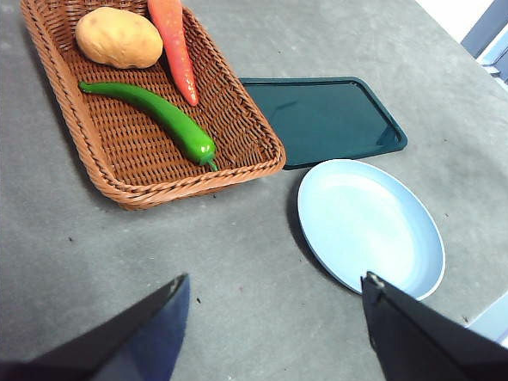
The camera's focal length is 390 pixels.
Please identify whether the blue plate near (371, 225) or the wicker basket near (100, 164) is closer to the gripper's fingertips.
The wicker basket
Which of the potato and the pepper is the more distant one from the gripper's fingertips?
The potato
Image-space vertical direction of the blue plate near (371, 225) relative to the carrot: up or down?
Down
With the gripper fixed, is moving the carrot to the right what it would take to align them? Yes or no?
Yes
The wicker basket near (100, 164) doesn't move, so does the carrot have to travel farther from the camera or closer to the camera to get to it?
Closer
